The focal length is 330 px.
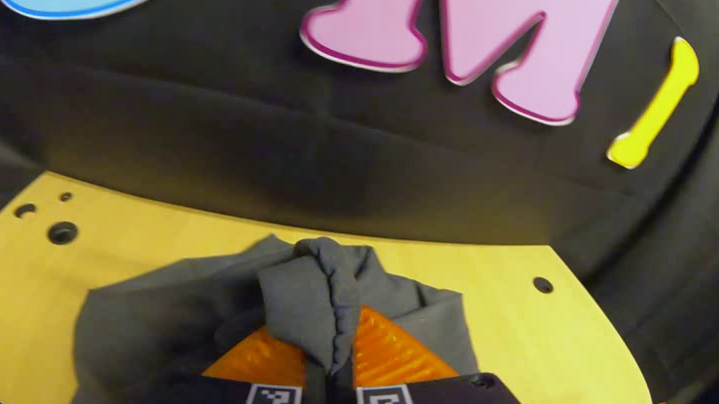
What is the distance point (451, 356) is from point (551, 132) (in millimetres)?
353

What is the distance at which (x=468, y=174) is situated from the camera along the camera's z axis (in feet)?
1.367

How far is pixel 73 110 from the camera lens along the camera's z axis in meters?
0.254

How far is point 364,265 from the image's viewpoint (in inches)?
18.80

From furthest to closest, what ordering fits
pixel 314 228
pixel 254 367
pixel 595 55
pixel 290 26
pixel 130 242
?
pixel 314 228, pixel 130 242, pixel 595 55, pixel 290 26, pixel 254 367

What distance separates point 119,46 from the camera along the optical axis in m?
0.209

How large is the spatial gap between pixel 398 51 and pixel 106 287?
1.479 feet

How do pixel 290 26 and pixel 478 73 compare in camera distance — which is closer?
pixel 290 26

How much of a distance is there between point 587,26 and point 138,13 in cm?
48.0

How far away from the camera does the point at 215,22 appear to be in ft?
0.712

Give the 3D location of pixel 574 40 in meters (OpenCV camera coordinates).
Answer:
(0.255, -0.195, 0.260)

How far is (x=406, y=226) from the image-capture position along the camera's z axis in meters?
0.522

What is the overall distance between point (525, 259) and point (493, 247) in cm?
8.5

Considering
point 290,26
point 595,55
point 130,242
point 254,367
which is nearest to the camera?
point 254,367

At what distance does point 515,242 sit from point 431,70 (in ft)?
1.648

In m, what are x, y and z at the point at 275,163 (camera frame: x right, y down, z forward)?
(-0.100, -0.052, 0.368)

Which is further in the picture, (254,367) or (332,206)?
(332,206)

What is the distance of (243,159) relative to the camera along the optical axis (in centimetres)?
35.8

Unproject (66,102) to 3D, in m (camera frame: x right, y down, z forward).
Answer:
(-0.348, -0.120, 0.242)

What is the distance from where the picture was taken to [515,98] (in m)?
0.315

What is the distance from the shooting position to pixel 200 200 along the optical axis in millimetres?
424

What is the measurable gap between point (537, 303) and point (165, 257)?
0.617 m

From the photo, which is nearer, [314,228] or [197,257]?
[197,257]
